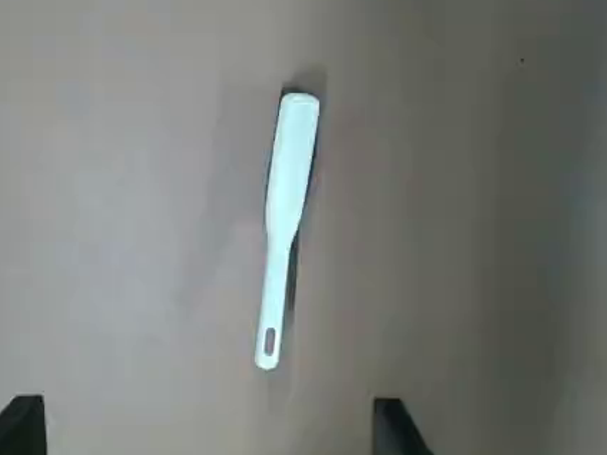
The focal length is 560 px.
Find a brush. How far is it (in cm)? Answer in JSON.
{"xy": [298, 112], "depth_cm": 53.7}
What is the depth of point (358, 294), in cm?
63.0
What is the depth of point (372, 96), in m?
0.583
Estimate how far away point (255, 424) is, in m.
0.665
